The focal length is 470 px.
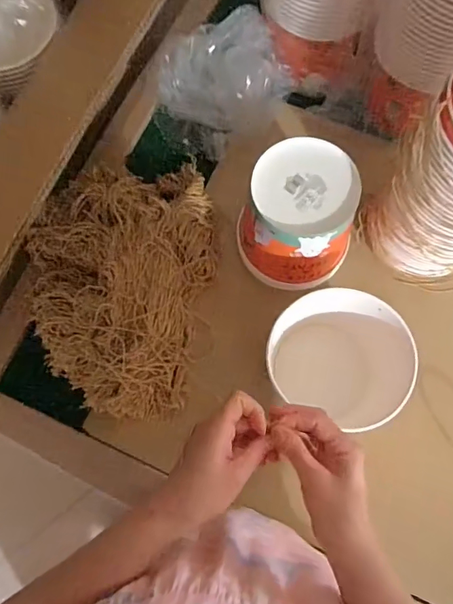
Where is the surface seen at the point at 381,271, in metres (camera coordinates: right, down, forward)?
(0.228, -0.044, 0.689)

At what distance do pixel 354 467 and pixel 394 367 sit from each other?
26.4 cm

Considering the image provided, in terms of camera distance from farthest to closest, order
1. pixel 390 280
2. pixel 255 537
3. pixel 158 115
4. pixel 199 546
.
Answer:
pixel 158 115 → pixel 390 280 → pixel 255 537 → pixel 199 546

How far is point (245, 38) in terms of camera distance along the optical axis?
68.8cm

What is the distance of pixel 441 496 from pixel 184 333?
414mm

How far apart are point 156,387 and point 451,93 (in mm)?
477

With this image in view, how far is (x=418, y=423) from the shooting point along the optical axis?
2.152ft

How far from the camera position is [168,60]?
0.718m

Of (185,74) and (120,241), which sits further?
(185,74)

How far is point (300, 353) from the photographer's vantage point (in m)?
0.646

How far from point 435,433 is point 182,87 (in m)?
0.639

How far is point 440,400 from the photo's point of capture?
2.164 feet

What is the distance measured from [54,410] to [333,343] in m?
0.405

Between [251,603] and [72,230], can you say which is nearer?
[251,603]

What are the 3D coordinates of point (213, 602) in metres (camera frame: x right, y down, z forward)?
(-0.009, 0.219, 0.340)

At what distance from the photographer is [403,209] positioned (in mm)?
578

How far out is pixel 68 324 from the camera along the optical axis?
2.066ft

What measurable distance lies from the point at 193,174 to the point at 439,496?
57.9cm

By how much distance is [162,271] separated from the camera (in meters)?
0.638

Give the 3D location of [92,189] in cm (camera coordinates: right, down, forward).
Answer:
(-19.8, -16.7, 69.2)

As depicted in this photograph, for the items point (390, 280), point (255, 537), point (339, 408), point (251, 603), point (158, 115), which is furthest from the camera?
point (158, 115)

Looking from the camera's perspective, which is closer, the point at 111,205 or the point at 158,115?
the point at 111,205

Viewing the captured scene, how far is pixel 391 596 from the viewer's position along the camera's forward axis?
38.1cm
